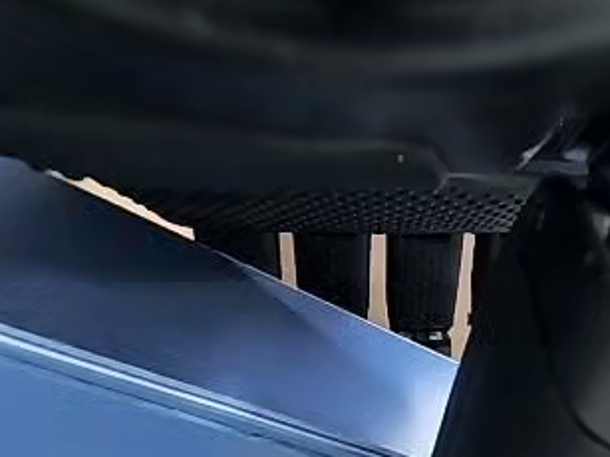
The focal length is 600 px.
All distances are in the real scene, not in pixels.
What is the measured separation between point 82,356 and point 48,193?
0.040 meters

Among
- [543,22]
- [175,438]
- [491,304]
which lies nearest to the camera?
[543,22]

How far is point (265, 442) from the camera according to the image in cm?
8.8

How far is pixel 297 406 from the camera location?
0.091 metres

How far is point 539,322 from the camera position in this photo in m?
0.057

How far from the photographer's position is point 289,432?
8.7 cm

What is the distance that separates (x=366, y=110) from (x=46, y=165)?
34mm

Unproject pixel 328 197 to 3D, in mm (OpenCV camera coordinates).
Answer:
(3, -4, 86)

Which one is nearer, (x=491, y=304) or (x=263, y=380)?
(x=491, y=304)

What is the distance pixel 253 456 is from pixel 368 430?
0.71 inches

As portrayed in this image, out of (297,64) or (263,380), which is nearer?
(297,64)

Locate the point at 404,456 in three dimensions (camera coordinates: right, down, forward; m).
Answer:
(0.015, 0.035, 0.088)

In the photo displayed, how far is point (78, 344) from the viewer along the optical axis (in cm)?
8.8

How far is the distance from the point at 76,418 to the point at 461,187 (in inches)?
2.55

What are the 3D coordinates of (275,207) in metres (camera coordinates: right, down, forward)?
(-0.004, -0.003, 0.093)

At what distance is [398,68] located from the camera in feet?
0.167

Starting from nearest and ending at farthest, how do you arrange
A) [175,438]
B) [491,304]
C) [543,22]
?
[543,22]
[491,304]
[175,438]

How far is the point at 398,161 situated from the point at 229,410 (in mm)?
47

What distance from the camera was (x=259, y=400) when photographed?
0.090m

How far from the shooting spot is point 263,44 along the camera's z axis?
0.168 ft

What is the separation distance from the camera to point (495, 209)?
0.088 meters

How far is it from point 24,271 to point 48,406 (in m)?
0.021
